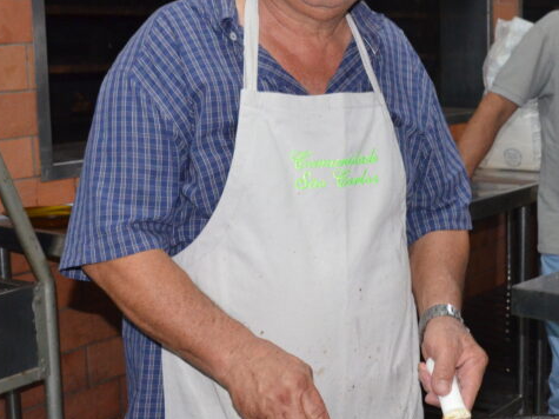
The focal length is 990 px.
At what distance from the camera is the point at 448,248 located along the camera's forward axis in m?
2.08

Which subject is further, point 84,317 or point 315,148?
point 84,317

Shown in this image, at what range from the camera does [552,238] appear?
3.31 m

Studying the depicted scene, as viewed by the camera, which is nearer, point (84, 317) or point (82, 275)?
point (82, 275)

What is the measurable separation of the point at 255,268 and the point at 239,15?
476 millimetres

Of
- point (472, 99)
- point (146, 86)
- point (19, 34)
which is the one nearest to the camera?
point (146, 86)

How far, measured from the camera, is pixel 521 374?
3572 millimetres

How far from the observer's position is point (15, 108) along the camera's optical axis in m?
2.97

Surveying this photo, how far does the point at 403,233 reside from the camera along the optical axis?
1.95 meters

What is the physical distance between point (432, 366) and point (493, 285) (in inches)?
127

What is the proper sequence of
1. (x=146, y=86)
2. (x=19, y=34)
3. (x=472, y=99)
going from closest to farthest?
(x=146, y=86) → (x=19, y=34) → (x=472, y=99)

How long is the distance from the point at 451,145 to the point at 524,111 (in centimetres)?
188

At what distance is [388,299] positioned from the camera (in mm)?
1893

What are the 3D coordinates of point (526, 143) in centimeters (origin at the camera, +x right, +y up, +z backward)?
(97, 26, -383)

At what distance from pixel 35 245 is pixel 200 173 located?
2.82 ft

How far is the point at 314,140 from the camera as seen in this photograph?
1.82 meters

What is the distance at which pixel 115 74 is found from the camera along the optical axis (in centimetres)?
174

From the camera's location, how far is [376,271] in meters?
1.87

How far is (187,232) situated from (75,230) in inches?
7.8

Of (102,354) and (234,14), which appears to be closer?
(234,14)

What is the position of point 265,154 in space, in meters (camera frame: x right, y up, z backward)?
(-0.02, 0.10, -1.77)

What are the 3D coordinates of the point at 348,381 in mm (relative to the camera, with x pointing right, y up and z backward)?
(132, -326, -1876)

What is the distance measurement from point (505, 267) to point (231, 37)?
11.0ft
